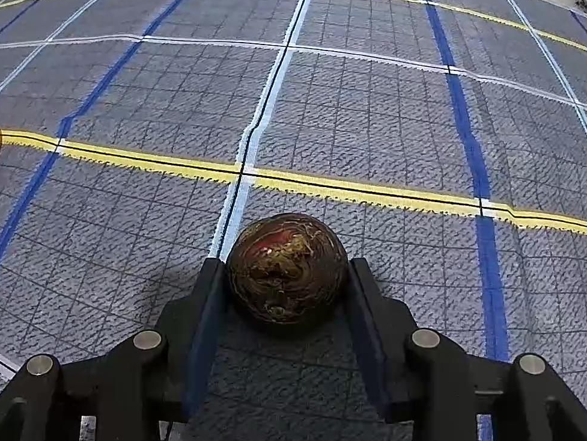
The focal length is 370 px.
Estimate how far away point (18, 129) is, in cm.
18.0
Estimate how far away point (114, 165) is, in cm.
16.2
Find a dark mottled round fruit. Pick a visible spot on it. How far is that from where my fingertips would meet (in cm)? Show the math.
Where the fingertips would meet: pixel (285, 276), depth ≈ 12.9 cm
Dark mottled round fruit: pixel (286, 265), depth ≈ 10.3 cm
Ahead = object depth − fingertip depth = 10.3 − 12.9 = -2.6 cm
Right of the fingertips ≈ 0.0 cm
Down from the fingertips ≈ -1.1 cm
Total distance = √(ahead² + right² + down²) = √((-2.6)² + 0.0² + (-1.1)²) = 2.8 cm
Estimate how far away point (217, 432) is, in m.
0.09
